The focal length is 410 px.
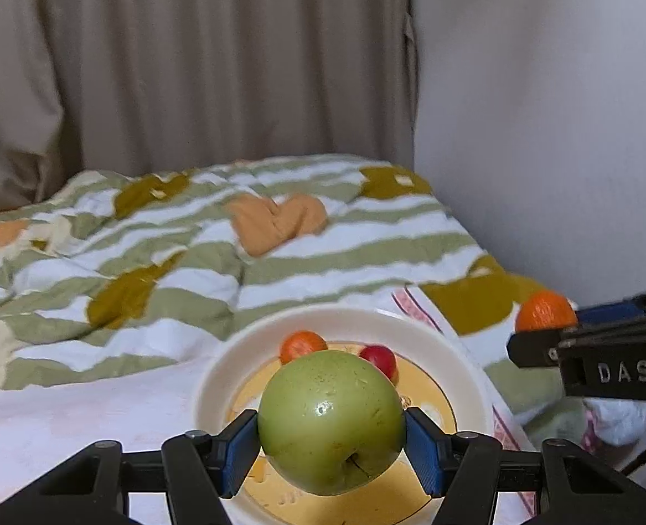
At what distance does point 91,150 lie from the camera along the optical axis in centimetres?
116.2

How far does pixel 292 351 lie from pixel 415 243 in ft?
1.82

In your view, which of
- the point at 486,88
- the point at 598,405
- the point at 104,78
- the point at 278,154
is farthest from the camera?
the point at 278,154

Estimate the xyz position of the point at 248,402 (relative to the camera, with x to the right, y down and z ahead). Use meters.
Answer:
(-0.055, 0.099, 0.283)

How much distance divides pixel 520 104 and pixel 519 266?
1.261 feet

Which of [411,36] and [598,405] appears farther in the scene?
[411,36]

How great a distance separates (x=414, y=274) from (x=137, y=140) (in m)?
1.02

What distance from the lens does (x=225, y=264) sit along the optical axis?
2.380 feet

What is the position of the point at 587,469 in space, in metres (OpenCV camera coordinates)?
(0.063, 0.047, 0.074)

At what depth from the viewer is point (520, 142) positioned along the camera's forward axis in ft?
2.74

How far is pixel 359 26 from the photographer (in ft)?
3.91

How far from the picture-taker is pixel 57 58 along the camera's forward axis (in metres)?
0.94

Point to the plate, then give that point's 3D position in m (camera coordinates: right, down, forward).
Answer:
[471,381], at (0.104, 0.081, 0.267)

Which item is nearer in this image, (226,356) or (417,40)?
(226,356)

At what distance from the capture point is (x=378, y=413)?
0.12 metres

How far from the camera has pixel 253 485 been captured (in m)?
0.23

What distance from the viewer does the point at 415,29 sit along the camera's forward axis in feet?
3.69

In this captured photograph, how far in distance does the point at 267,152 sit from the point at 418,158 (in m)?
0.50
